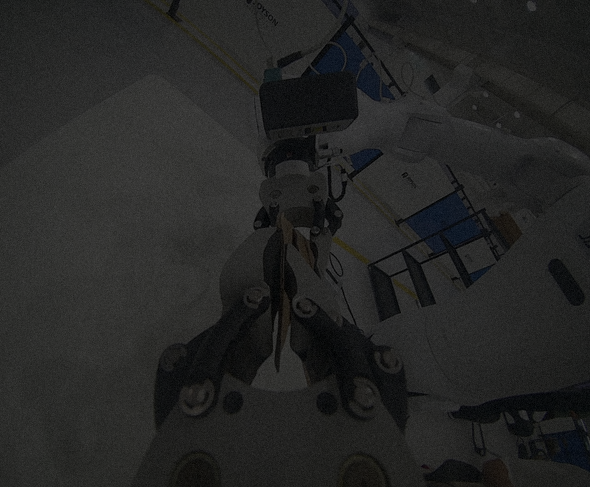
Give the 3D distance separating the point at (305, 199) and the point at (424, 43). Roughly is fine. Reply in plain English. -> A straight line from the point at (305, 199) to the point at (424, 43) would be 6944 millimeters long.
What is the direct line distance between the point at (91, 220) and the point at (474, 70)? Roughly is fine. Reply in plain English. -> In the real scene, the point at (91, 220) and the point at (474, 70) are separated by 6430 millimeters, point to point.
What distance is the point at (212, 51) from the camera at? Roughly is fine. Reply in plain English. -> Looking through the camera, the point at (212, 51) is about 2273 millimeters away.
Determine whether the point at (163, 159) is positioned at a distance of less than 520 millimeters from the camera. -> Yes.
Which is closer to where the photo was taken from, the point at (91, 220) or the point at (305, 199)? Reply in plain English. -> Checking the point at (91, 220) against the point at (305, 199), the one with less depth is the point at (305, 199).
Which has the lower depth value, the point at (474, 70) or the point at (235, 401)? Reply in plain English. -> Checking the point at (474, 70) against the point at (235, 401), the one with less depth is the point at (235, 401).
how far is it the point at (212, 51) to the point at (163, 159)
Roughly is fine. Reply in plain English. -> The point at (163, 159) lies at a distance from the point at (212, 51) of about 2756 millimeters.
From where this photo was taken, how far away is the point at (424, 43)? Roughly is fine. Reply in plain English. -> The point at (424, 43) appears at a camera distance of 4496 millimeters.
